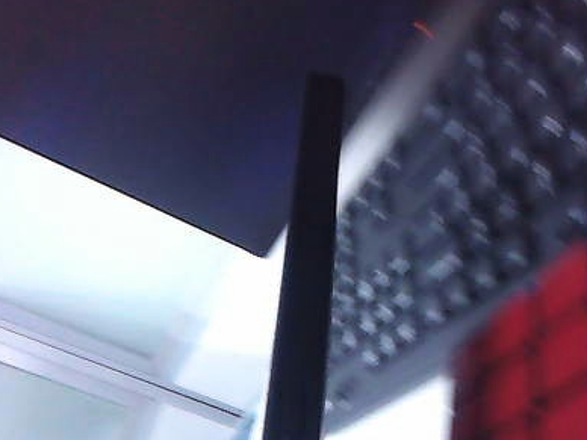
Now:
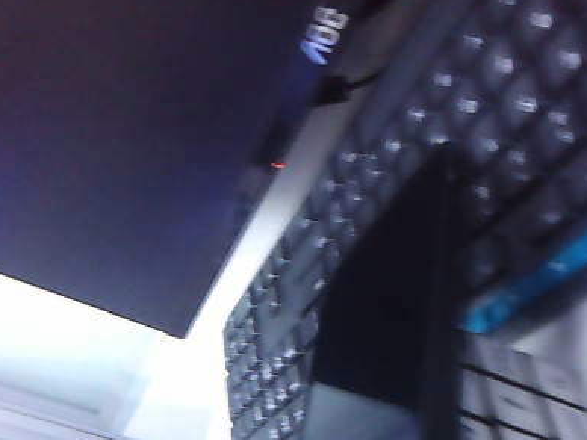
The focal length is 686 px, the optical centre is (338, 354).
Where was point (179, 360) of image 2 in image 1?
[241, 299]
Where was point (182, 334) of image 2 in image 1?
[264, 253]
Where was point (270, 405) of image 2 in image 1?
[366, 325]
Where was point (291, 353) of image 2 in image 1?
[398, 262]
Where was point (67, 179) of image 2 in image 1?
[164, 44]
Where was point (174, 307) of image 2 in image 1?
[257, 222]
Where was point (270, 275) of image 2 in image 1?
[374, 181]
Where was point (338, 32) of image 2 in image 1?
out of view
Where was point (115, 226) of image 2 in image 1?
[210, 108]
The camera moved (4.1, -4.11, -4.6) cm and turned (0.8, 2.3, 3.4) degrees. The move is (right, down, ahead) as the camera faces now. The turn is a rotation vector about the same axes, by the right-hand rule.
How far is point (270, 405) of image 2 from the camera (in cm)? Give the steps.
In image 1: (366, 325)
Lens distortion: small
Without the rotation = (366, 325) rotated by (-0.8, -2.3, -3.4) degrees = (337, 334)
Parallax in y = 334 - 405 = -71 px
Pixels from centre = 334 - 354 = -20 px
Depth = (focal length * move down - pixels from centre * move ahead) / parallax = (686 * (-4.11) - (-20) * (-4.6)) / (-71) = (-2819.46 - 92) / (-71) = -2911.46 / (-71) = 41.0 cm
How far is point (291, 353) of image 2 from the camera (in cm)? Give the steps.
In image 1: (398, 262)
Lens distortion: small
Without the rotation = (398, 262) rotated by (-0.8, -2.3, -3.4) degrees = (365, 269)
Parallax in y = 269 - 353 = -84 px
Pixels from centre = 269 - 354 = -85 px
Depth = (focal length * move down - pixels from centre * move ahead) / parallax = (686 * (-4.11) - (-85) * (-4.6)) / (-84) = (-2819.46 - 391) / (-84) = -3210.46 / (-84) = 38.2 cm
